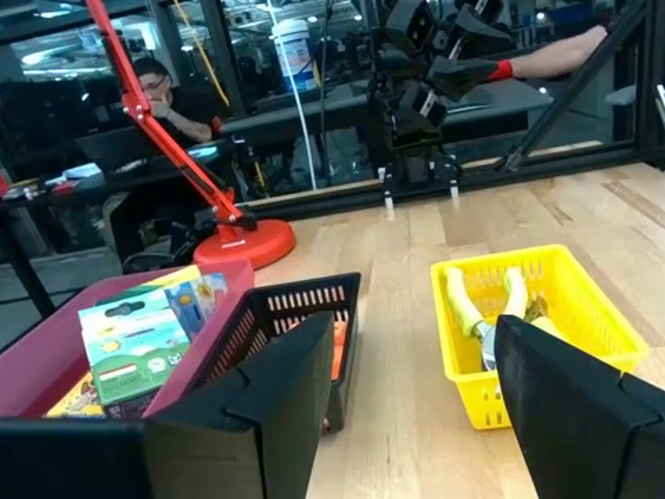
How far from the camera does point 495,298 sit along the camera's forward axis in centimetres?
38.6

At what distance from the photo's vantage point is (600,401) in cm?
6.2

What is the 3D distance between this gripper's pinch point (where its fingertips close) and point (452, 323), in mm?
249

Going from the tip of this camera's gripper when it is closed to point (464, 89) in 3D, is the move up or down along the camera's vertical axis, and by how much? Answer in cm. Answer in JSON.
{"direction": "up", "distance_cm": 21.7}

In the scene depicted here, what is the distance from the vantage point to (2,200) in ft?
8.205

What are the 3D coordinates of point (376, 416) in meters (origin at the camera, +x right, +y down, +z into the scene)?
(0.033, 0.123, 0.327)

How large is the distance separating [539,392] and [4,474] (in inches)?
3.02

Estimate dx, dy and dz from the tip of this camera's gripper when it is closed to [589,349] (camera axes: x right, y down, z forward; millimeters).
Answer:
(163, 51, 194)

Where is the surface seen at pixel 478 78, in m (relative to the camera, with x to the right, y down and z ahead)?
(0.174, -0.203, 0.519)

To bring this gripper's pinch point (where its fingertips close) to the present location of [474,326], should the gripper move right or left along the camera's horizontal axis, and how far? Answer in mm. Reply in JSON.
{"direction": "right", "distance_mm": 86}

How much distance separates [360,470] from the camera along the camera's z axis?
28.7cm

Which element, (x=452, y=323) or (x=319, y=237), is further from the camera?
(x=319, y=237)

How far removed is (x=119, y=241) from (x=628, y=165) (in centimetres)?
271.5

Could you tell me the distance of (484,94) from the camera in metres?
1.134

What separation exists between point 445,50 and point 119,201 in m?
2.647

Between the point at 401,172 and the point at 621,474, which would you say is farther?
the point at 401,172

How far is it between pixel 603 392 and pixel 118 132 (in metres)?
2.723

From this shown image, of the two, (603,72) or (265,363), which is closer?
(265,363)

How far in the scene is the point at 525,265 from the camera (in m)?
0.374

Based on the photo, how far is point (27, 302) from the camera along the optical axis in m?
3.292

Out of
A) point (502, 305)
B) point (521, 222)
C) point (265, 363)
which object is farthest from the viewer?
point (521, 222)

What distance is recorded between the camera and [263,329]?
44.5 cm

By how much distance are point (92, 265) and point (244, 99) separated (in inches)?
105.98

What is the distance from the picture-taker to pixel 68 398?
401mm

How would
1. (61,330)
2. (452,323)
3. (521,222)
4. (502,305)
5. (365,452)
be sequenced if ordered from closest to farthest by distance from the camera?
1. (365,452)
2. (452,323)
3. (502,305)
4. (61,330)
5. (521,222)

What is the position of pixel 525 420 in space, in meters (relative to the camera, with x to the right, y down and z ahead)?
(0.038, 0.034, 0.085)

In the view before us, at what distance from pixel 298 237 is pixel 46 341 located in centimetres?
36.6
